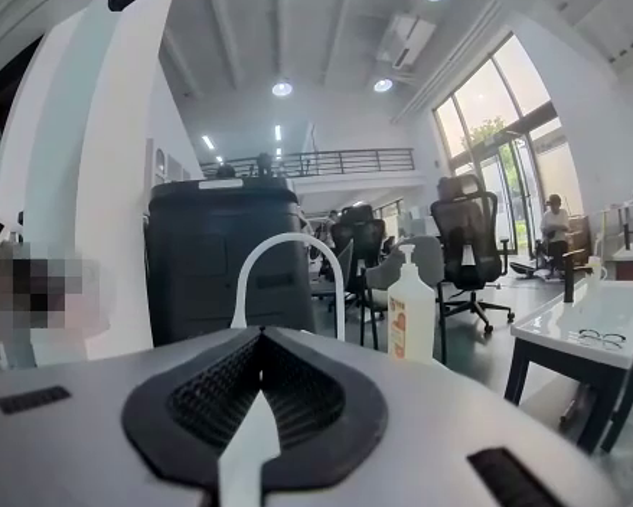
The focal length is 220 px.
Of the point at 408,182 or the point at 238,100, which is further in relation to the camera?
the point at 408,182

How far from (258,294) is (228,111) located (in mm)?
5917

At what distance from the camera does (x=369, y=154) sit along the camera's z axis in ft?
19.596

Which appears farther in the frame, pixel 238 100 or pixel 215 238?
pixel 238 100

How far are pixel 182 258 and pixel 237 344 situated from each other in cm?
59.5

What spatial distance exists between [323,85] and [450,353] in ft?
20.980

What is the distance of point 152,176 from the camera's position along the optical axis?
140.4 cm

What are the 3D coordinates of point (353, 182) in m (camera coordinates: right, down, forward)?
(1.102, -1.978, 5.990)

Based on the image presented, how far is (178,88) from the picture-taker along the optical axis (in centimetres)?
369.8

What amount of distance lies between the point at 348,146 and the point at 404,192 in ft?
7.299

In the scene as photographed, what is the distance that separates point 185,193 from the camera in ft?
1.697

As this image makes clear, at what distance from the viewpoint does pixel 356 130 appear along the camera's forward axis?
5.665m

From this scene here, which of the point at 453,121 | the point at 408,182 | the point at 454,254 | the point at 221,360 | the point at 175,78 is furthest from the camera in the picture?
the point at 408,182

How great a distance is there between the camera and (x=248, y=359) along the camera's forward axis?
3.74 inches

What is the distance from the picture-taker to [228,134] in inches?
195.72

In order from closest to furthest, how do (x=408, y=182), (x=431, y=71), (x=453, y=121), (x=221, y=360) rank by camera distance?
(x=221, y=360) < (x=431, y=71) < (x=453, y=121) < (x=408, y=182)

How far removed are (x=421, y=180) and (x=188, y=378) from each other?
7.182m

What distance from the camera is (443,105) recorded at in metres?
4.815

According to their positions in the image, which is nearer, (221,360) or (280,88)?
(221,360)

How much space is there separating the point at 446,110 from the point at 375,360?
6930mm

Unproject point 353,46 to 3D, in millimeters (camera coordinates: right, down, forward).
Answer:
(1153, -4691, 3813)

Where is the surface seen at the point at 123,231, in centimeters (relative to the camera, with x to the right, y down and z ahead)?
(-45.6, -4.2, 38.6)

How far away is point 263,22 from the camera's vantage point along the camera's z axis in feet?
9.270
